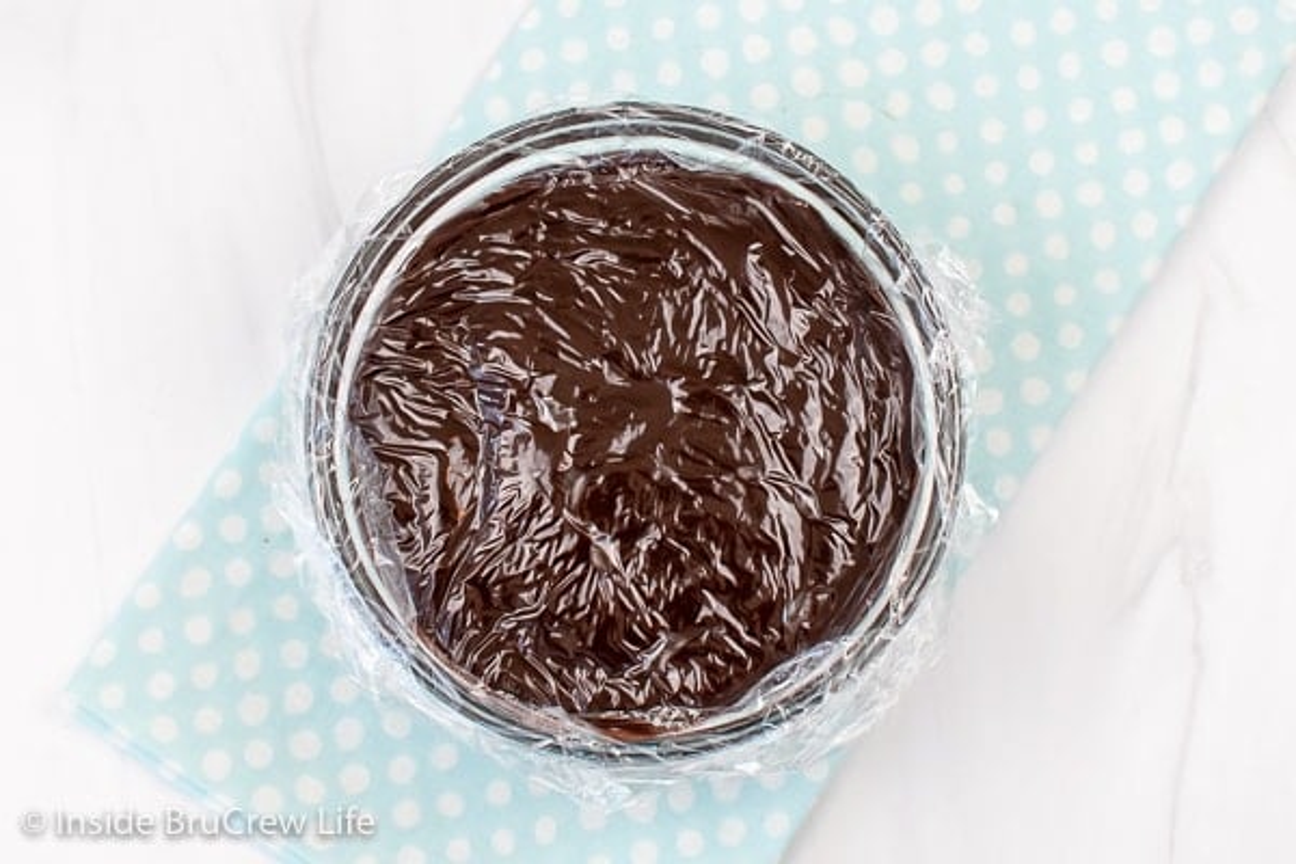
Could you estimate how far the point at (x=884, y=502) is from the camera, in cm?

roughly 64.4 cm

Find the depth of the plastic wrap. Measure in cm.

roughly 63.4 cm

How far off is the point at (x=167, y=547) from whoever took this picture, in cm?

roughly 69.1 cm

